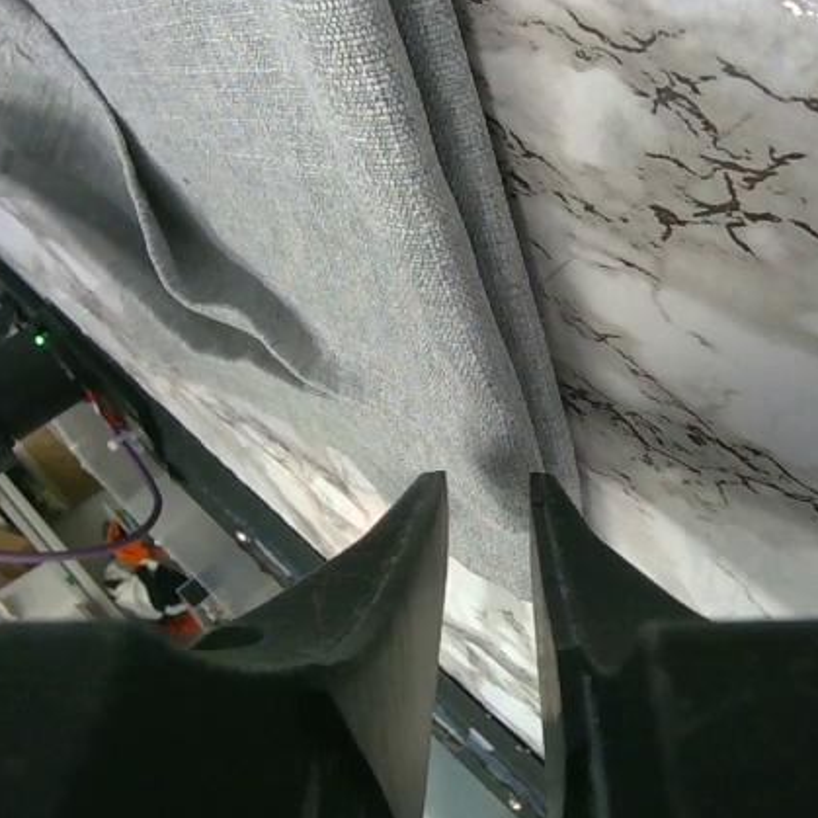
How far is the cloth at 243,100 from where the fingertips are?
Close to 0.100 meters.
